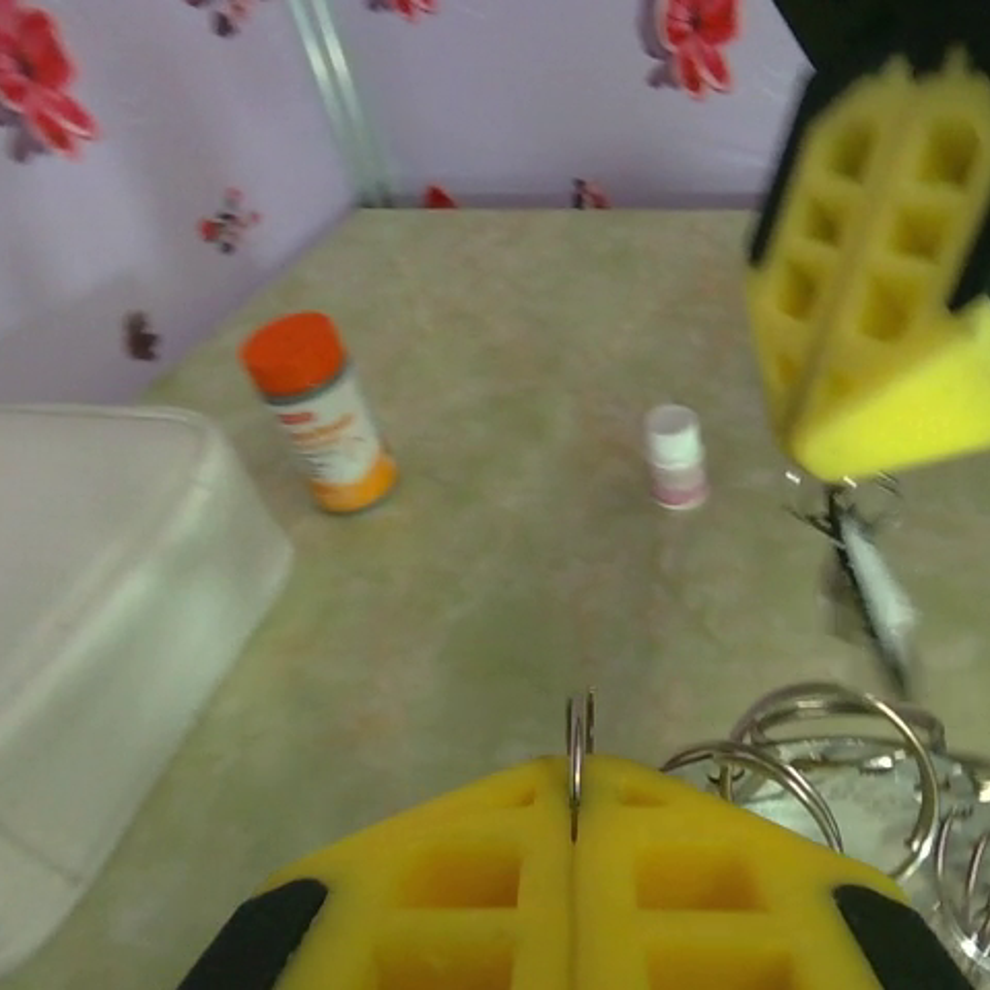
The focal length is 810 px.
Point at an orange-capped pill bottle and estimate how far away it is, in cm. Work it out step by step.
Position in the image: (298, 359)
Opposite edges: (276, 320), (368, 504)
Size in pixels = sqrt((368 - 276)**2 + (504 - 320)**2) = 206 px
Physical size ~ 11.4 cm
Depth = focal length * physical size / size in pixels = 810 * 11.4 / 206 = 44.8 cm
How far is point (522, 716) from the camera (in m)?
0.358
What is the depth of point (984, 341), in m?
0.118
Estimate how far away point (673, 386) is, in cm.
51.7
